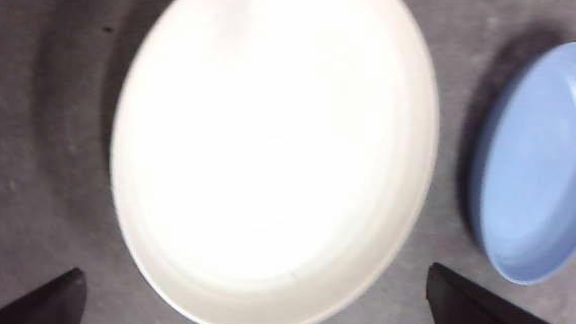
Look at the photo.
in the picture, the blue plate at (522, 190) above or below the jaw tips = above
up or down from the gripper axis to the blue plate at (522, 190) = down
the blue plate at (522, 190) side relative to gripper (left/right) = right
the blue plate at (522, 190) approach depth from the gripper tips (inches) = 10
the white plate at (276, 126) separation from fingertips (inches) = 6
